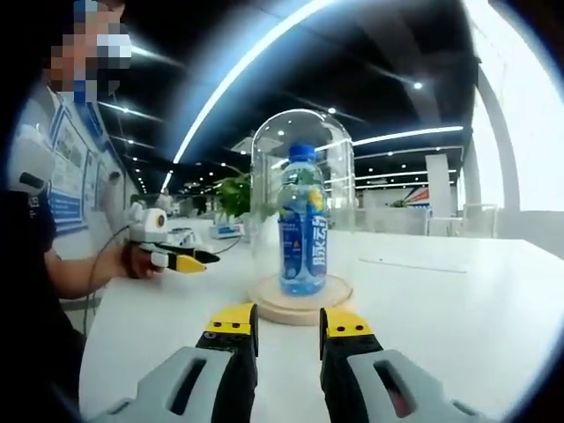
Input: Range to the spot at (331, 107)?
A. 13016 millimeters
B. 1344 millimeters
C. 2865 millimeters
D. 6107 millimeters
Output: C
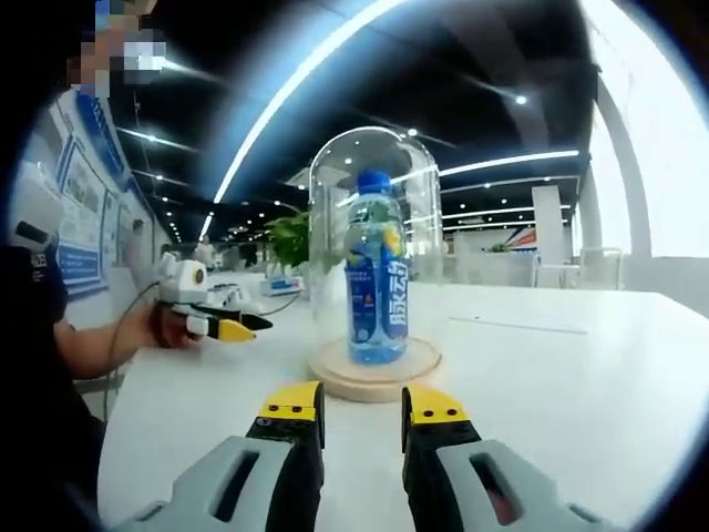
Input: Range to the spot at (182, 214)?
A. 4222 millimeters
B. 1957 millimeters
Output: A
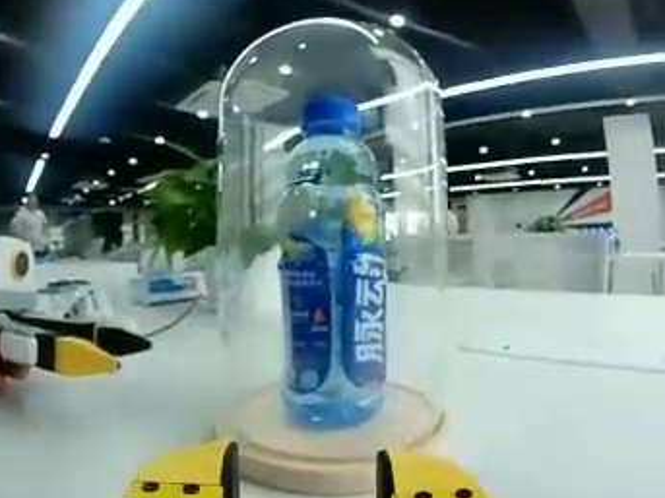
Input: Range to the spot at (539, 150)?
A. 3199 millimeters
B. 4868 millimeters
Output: B
